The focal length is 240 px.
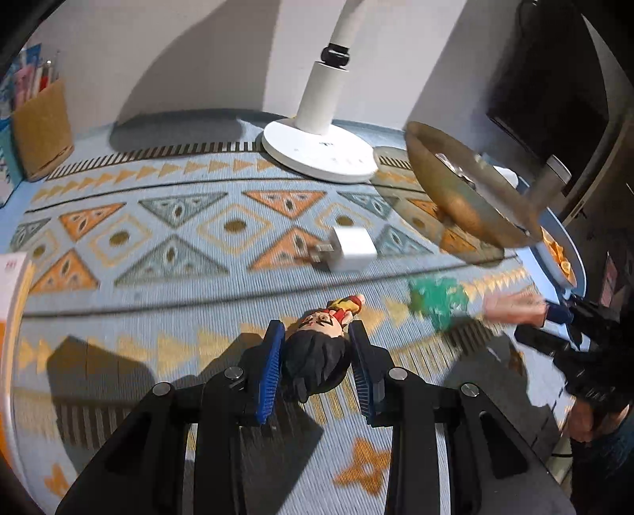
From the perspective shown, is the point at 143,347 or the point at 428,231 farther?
the point at 428,231

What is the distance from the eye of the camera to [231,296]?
5.84 inches

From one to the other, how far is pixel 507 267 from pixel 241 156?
15.36 inches

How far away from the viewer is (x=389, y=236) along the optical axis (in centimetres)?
22.8

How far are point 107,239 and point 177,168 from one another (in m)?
0.108

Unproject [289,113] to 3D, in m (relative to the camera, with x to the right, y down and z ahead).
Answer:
(-0.039, -0.240, 0.331)

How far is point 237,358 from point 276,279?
61mm

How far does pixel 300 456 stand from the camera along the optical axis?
0.100 metres

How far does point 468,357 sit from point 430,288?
7.2 centimetres

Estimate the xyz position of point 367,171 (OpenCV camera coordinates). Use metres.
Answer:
(0.063, -0.109, 0.267)

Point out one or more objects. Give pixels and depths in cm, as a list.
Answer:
- figurine (320, 344): 10.1 cm

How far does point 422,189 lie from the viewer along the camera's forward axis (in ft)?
1.050

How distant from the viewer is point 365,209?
24.5 cm

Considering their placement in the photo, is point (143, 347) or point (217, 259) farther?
point (217, 259)

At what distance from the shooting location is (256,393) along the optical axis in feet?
0.227

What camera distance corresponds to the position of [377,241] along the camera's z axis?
0.219m

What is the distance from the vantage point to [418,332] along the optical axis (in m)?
0.170

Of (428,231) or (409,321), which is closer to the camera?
(409,321)
